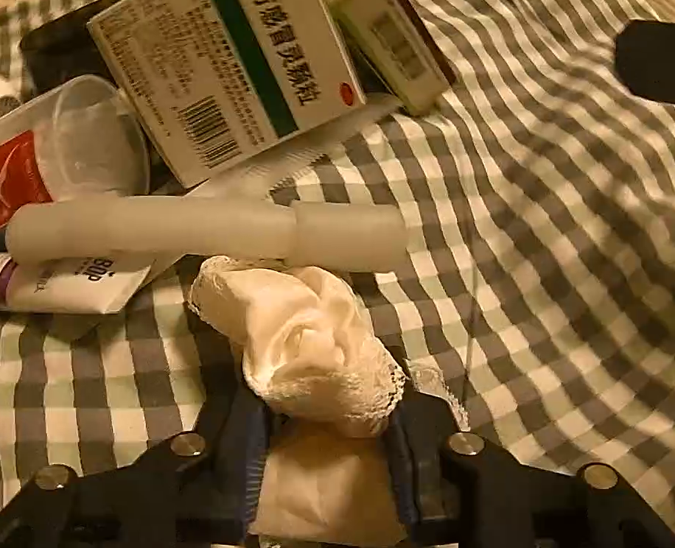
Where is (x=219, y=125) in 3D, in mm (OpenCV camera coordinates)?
(-41, -51, 149)

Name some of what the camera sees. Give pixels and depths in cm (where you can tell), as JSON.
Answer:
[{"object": "checked blanket", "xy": [525, 220], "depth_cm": 17.7}, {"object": "crumpled white lace cloth", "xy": [310, 344]}, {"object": "red-brown box", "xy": [384, 29], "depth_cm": 15.9}, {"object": "green-and-white medicine box", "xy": [231, 51], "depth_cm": 13.5}, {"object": "long white tube", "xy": [208, 226], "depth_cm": 11.7}, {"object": "white squeeze tube", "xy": [39, 282], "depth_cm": 11.2}]

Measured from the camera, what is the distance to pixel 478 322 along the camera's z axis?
0.521 ft

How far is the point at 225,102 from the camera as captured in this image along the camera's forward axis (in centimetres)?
14.5

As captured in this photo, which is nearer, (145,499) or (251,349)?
(145,499)

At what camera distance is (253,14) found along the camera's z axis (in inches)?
5.13

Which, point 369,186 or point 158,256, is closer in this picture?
point 158,256

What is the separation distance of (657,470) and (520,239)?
0.11 metres

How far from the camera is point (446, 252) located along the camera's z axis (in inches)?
6.81

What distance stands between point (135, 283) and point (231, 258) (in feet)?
0.09

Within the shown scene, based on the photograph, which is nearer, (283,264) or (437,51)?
(283,264)

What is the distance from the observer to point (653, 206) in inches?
5.99

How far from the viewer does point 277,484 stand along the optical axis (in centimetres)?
9.4

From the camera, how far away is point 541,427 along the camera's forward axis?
13.2cm

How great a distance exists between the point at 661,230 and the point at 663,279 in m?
0.02

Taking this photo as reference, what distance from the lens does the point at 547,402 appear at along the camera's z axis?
137 mm

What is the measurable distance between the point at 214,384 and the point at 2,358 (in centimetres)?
6.8

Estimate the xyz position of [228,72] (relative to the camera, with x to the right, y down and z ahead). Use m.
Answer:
(-0.037, -0.067, 0.139)
